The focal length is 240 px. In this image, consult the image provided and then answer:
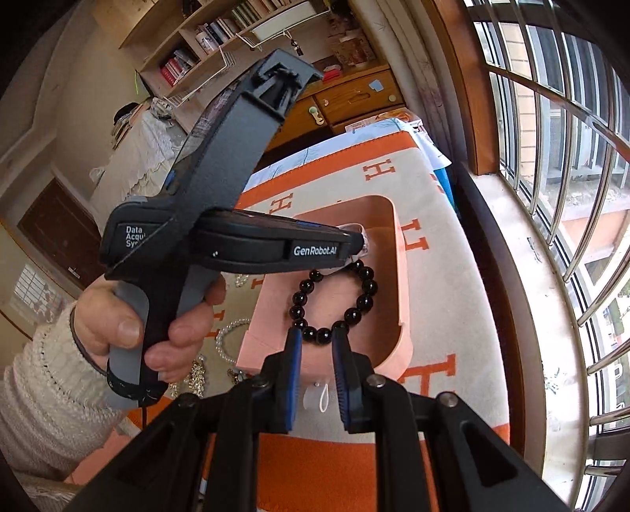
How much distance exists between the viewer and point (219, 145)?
79 mm

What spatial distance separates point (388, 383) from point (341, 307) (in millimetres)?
149

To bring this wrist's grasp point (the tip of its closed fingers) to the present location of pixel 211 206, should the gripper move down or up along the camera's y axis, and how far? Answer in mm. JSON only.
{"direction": "up", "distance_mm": 62}

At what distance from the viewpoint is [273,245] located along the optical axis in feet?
0.310

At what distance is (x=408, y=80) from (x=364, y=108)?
231 millimetres

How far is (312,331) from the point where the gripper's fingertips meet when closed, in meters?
0.084

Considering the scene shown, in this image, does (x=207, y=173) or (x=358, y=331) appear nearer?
(x=207, y=173)

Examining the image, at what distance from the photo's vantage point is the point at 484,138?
55.9 centimetres

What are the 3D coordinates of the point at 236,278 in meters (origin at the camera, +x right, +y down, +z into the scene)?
(-0.114, 0.010, 0.336)

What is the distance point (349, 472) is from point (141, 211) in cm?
20.4

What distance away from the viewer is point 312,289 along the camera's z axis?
0.819 feet

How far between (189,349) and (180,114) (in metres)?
1.607

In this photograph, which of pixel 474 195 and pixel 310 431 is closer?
pixel 310 431

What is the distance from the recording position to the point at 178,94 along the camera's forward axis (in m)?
1.014

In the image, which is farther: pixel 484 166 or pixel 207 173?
pixel 484 166

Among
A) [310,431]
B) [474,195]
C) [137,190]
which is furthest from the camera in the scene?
[137,190]

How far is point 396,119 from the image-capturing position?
42.4 cm

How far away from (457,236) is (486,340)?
107mm

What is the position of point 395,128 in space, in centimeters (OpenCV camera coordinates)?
(15.6, -28.2, 39.6)

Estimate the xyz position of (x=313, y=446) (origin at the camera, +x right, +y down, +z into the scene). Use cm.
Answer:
(-0.2, 14.2, 15.9)

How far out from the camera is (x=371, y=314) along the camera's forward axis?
203 mm

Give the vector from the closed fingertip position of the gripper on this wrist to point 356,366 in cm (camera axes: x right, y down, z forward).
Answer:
(1.5, 0.1, -3.9)

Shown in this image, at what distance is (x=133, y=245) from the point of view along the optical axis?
2.66 inches

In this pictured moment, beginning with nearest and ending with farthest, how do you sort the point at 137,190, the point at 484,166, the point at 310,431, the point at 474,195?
the point at 310,431, the point at 484,166, the point at 474,195, the point at 137,190

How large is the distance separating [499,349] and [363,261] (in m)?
0.157

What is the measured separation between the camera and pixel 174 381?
121 mm

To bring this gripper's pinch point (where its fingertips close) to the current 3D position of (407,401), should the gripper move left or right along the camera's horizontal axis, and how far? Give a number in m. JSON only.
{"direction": "right", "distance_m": 0.029}
